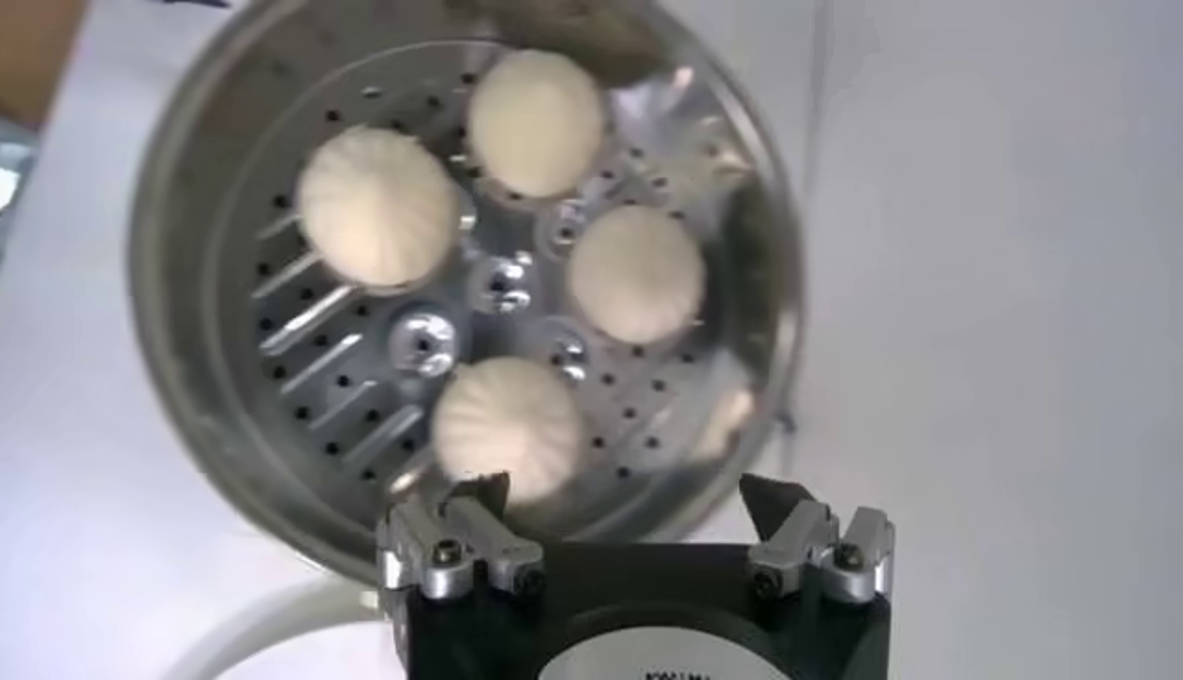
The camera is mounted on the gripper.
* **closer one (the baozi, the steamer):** The steamer
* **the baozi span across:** 7.1 cm
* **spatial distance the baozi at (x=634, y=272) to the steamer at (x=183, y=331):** 20.6 cm
